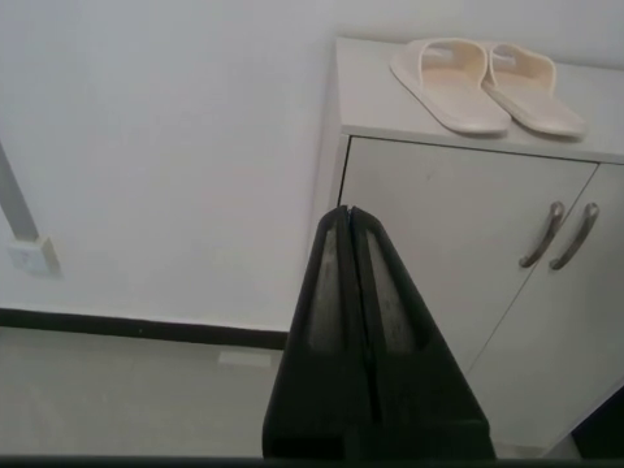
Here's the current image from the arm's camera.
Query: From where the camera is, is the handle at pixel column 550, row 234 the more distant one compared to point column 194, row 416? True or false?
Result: False.
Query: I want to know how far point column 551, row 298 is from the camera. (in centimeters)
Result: Estimated at 53 cm.
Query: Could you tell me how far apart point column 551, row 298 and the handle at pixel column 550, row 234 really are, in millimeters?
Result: approx 127 mm
